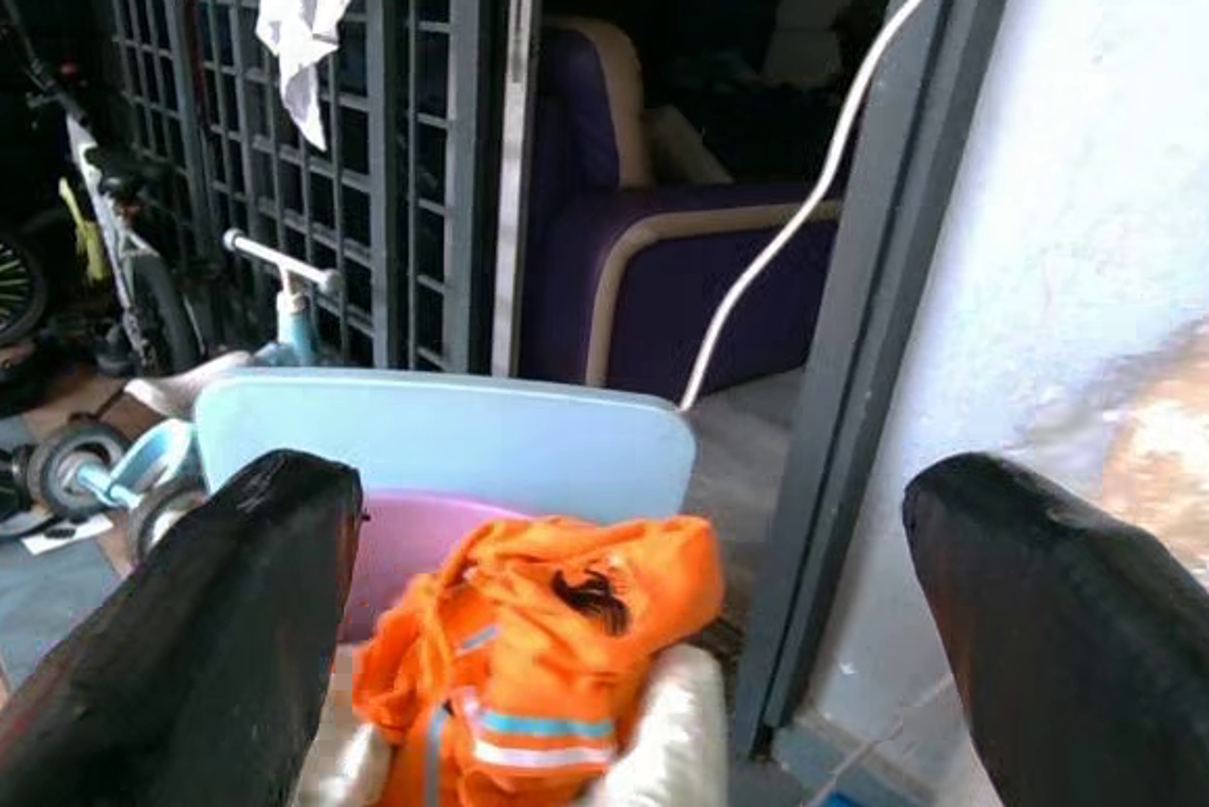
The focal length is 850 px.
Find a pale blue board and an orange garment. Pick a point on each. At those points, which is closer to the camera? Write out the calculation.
Pale blue board: at (520, 445), depth ≈ 61.1 cm
Orange garment: at (501, 674), depth ≈ 42.7 cm
Compare the depths: 42.7 < 61.1
Answer: orange garment
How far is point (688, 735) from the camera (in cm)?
39.9
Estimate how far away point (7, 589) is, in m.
1.25
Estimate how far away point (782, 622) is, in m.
0.99
